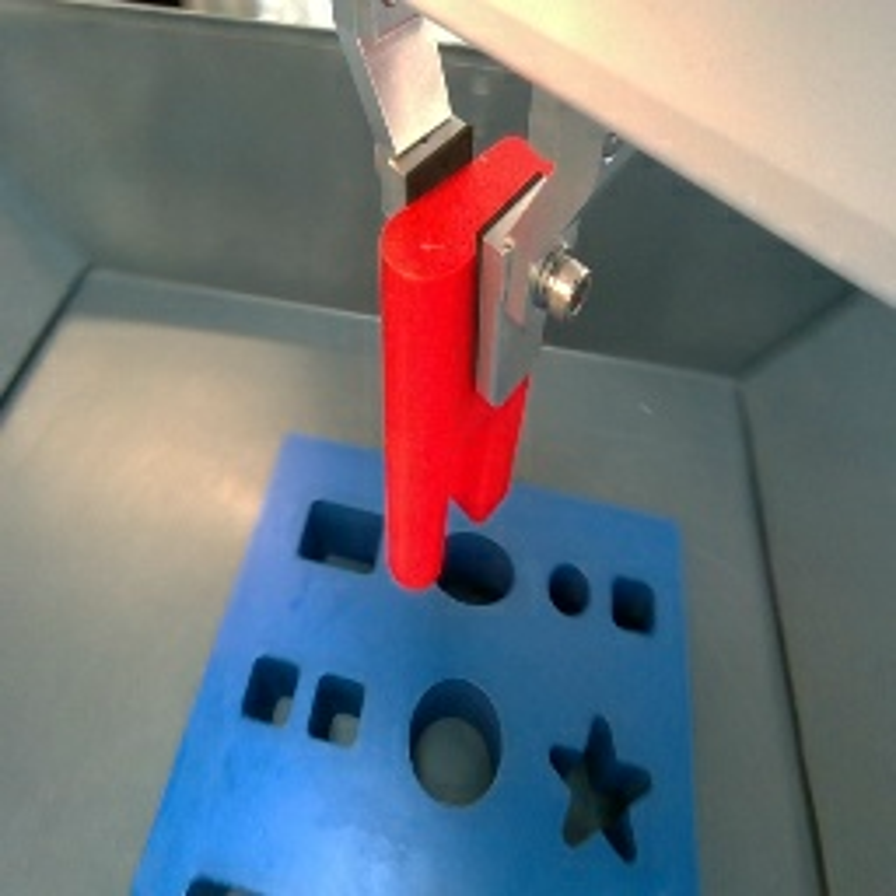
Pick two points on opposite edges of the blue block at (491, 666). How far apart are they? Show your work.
Actual size: about 23.0 cm
Opposite edges: (208, 666), (684, 666)
Size in pixels = 684 - 208 = 476 px
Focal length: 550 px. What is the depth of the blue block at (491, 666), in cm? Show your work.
Depth = focal length * actual size / size in pixels = 550 * 23.0 / 476 = 26.6 cm
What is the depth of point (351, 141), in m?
0.359
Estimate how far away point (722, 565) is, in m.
0.346
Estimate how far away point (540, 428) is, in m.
0.391
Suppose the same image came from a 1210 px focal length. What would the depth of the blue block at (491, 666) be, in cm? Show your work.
Depth = focal length * actual size / size in pixels = 1210 * 23.0 / 476 = 58.5 cm
